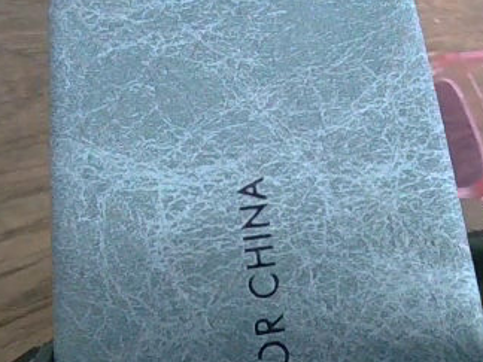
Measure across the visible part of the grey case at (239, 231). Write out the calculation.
Physical size ≈ 6.3 cm
Edge pixels: (54, 235), (463, 227)
Size in pixels = √((463 - 54)² + (235 - 227)²) = 409 px
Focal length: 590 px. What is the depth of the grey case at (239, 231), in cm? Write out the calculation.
Distance from the camera = focal length × physical size / size in pixels = 590 × 6.3 / 409 = 9.1 cm
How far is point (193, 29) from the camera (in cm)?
9.9
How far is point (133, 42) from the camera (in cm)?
9.8
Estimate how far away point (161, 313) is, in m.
0.086
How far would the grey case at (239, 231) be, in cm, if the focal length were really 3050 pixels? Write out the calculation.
Distance from the camera = focal length × physical size / size in pixels = 3050 × 6.3 / 409 = 47.0 cm
